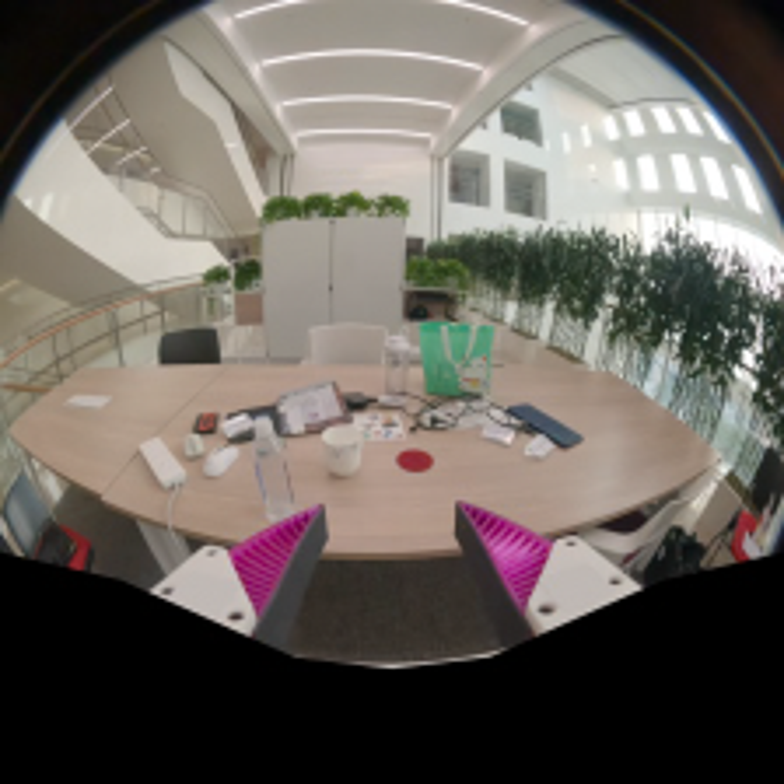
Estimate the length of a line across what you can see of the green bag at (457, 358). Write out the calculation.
True size ≈ 24.8 cm
Edges: (421, 358), (491, 358)
Size in the image = 491 - 421 = 70 px
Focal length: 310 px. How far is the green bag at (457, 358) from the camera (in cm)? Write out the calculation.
Depth = focal length · true size / size in the image = 310 · 24.8 / 70 = 109.8 cm
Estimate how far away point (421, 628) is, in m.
1.124
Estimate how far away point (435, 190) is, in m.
6.165
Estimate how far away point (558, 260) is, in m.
2.904
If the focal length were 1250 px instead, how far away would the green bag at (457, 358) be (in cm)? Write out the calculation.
Depth = focal length · true size / size in the image = 1250 · 24.8 / 70 = 442.9 cm
